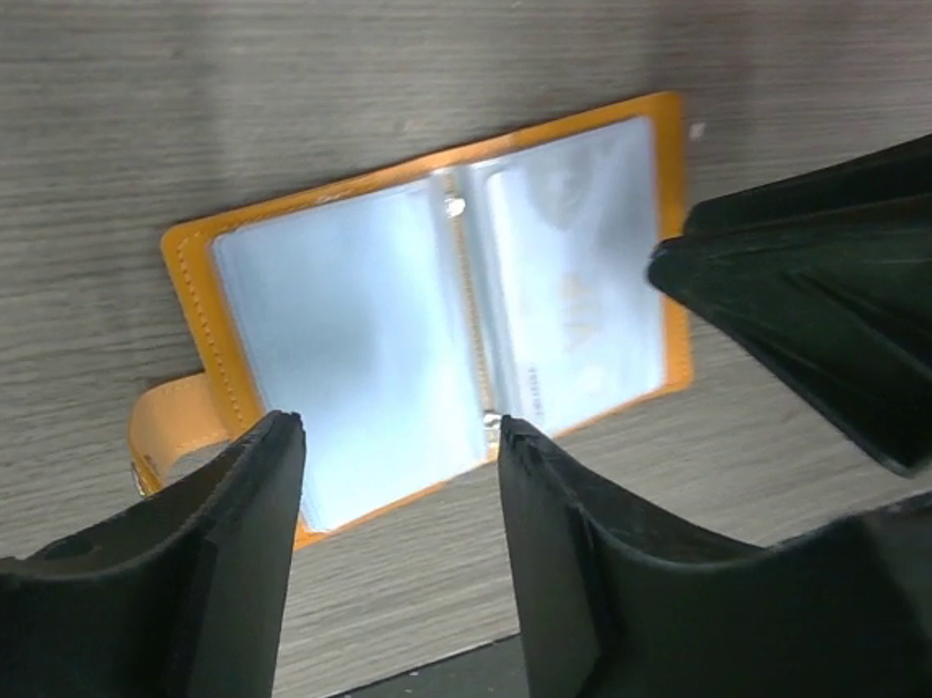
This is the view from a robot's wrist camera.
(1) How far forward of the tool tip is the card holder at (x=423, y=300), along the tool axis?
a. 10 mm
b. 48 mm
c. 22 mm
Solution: b. 48 mm
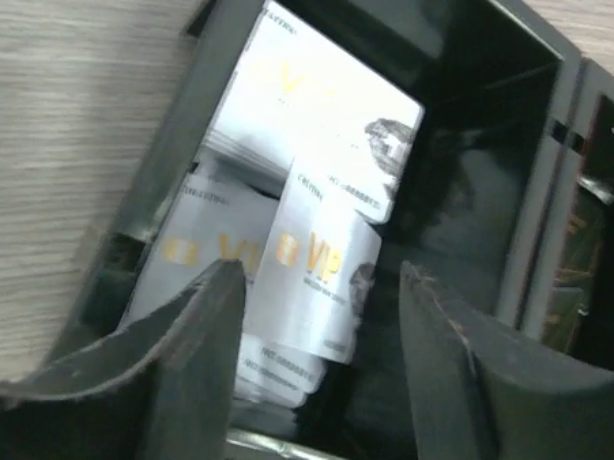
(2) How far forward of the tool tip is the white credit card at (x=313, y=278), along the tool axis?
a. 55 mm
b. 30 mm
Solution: b. 30 mm
